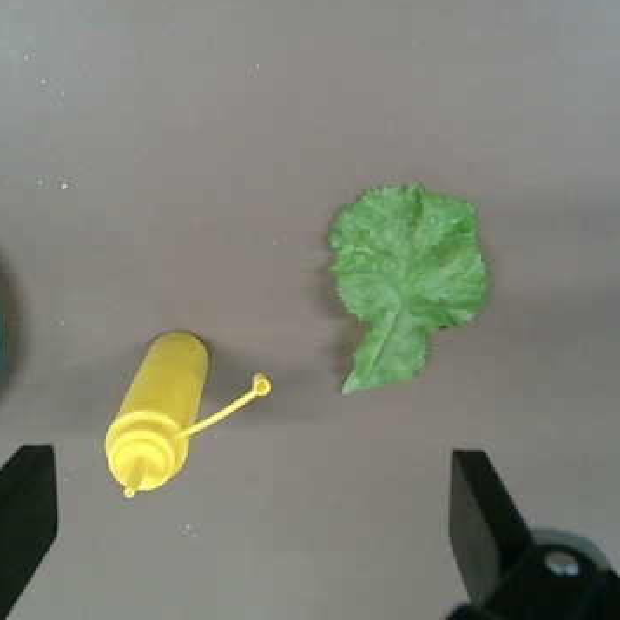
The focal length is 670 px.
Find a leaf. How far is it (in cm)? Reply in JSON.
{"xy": [410, 270], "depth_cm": 49.9}
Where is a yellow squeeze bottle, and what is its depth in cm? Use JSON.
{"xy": [151, 429], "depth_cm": 38.0}
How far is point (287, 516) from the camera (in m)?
0.551
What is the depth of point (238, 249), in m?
0.508
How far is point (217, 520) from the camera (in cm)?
55.2
